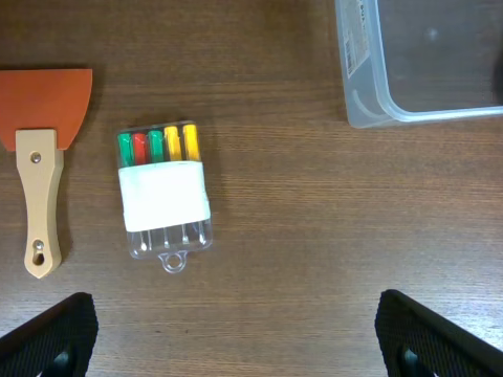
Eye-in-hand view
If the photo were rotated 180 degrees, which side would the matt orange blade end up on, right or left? right
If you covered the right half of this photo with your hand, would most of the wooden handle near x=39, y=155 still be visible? yes
